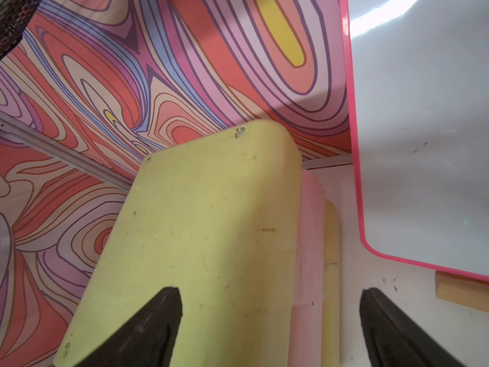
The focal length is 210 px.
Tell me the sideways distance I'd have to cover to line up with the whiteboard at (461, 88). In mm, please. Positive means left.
-132
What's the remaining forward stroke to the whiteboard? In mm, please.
98
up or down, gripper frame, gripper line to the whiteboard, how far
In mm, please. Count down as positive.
-79
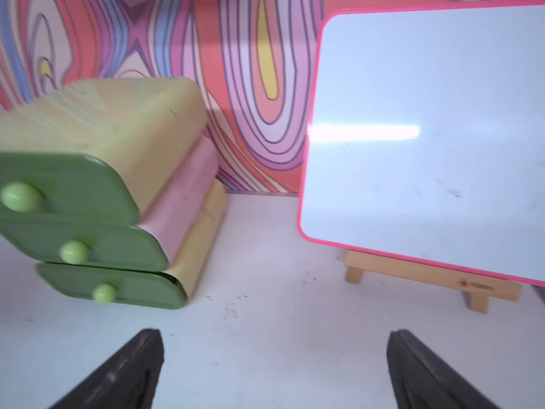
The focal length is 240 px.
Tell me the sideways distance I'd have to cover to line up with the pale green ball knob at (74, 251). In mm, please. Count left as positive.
232
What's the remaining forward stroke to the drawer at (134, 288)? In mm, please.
167
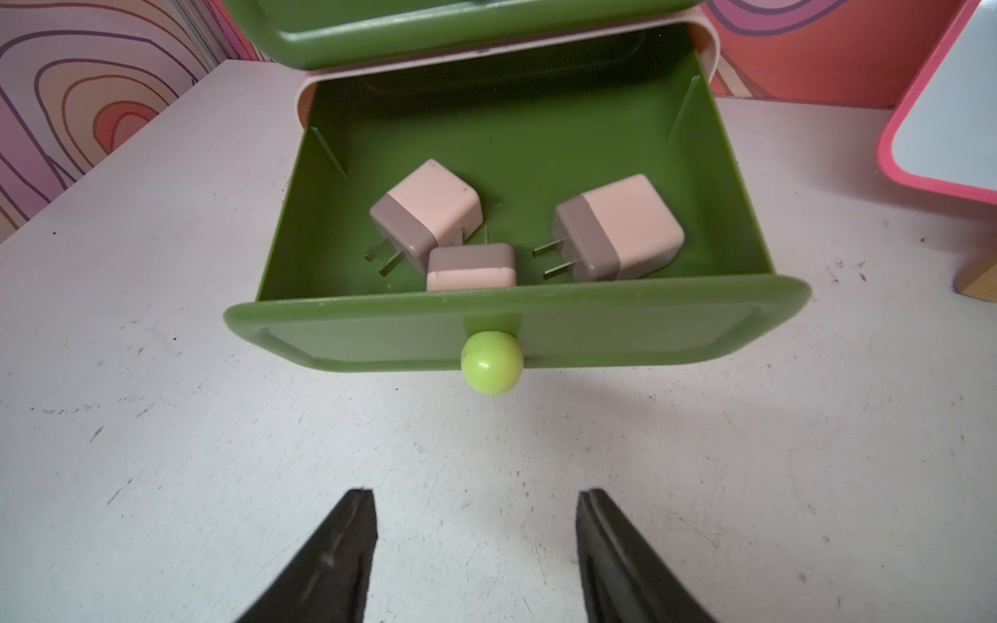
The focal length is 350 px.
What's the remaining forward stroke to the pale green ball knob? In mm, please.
39
